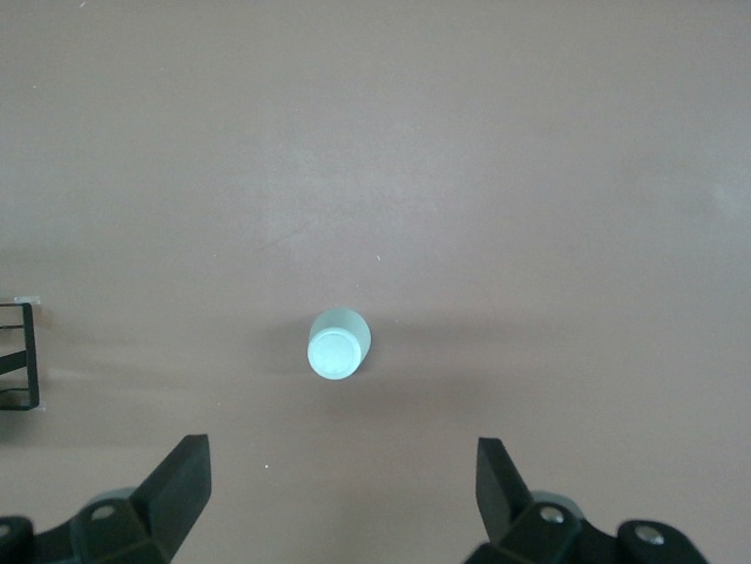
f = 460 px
Input: Is the mint cup at pixel 339,342 still farther away than 0.15 m along the line the tool tip is pointing?
Output: Yes.
Input: The mint cup at pixel 339,342, left of the hand or right of it?
Output: Left!
